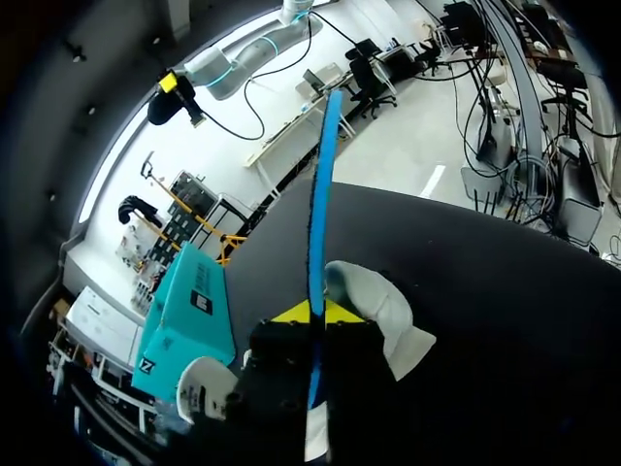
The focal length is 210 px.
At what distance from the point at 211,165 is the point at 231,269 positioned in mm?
2542

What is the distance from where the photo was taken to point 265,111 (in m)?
2.682

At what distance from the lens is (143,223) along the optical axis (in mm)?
2152

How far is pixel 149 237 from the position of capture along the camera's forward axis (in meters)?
2.304

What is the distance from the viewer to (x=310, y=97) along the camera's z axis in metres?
2.886

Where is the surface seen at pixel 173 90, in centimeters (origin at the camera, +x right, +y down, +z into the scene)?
(-26.9, -26.2, 25.0)

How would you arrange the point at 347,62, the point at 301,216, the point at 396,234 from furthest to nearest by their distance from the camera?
the point at 347,62
the point at 301,216
the point at 396,234

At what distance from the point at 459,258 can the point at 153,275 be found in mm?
3622

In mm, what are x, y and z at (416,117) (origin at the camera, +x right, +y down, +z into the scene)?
(1195, -1297, 1931)

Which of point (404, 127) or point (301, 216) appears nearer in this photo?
point (301, 216)

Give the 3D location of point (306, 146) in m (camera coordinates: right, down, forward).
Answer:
(-0.142, -1.347, 3.157)

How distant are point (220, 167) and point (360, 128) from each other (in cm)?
214.6

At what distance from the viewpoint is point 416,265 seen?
0.215m

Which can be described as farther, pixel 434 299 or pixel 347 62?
pixel 347 62

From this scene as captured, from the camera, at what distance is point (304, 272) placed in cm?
34.8

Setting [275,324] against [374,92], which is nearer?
[275,324]

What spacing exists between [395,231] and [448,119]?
81.68 inches

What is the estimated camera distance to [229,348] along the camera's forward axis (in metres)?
0.318

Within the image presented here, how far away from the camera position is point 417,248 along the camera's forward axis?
228 mm

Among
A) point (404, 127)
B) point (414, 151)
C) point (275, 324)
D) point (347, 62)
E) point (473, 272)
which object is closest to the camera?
point (275, 324)

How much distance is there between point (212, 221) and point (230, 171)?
801 millimetres

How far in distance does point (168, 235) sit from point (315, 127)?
2791mm

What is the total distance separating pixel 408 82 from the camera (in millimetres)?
2944
